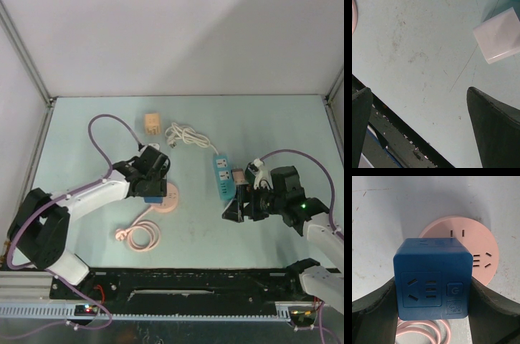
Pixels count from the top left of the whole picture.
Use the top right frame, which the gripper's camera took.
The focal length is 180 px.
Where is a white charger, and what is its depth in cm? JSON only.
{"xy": [501, 35], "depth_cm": 16.8}
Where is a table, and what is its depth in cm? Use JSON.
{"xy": [420, 51], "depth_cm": 25.8}
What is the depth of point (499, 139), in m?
0.087
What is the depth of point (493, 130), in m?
0.094
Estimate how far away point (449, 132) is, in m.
0.249
